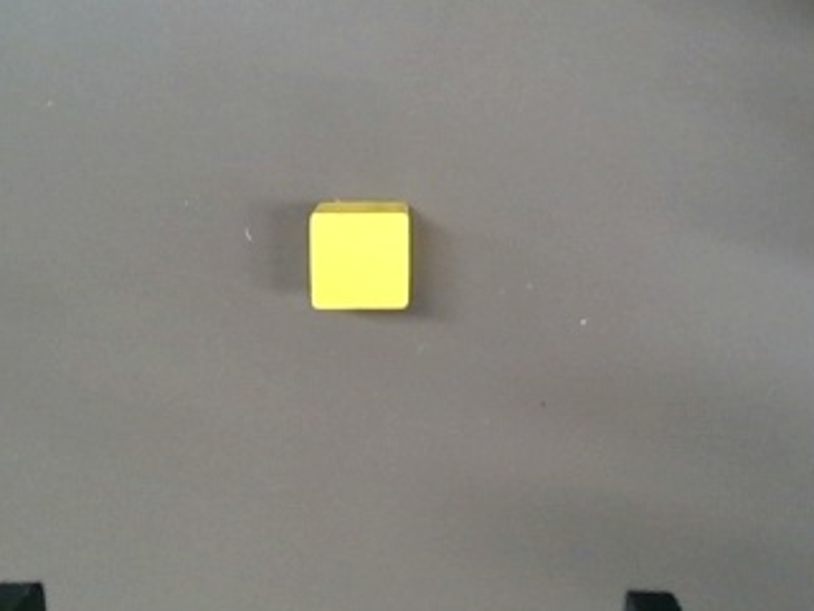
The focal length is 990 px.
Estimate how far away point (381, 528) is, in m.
0.574
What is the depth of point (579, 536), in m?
0.571
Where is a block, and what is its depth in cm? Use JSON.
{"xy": [358, 257], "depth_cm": 49.6}
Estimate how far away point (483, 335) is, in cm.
55.2
